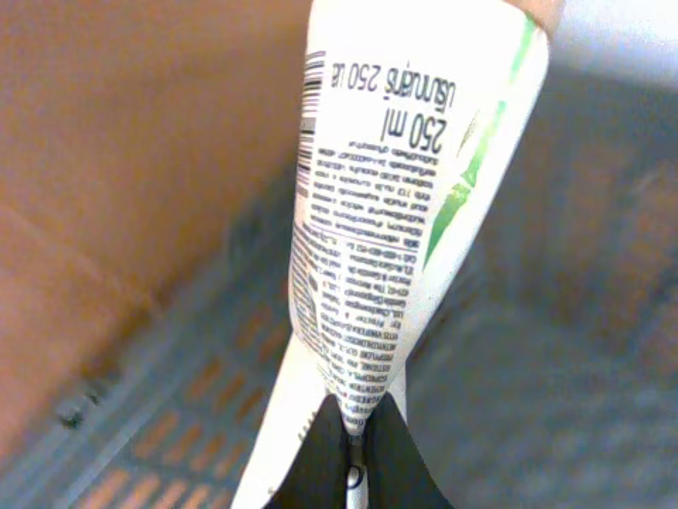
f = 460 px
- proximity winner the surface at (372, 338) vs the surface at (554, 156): surface at (372, 338)
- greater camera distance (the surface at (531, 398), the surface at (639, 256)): surface at (531, 398)
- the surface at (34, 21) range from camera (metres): 0.275
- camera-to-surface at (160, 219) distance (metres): 0.296
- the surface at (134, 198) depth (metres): 0.294
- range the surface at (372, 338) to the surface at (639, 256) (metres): 0.265
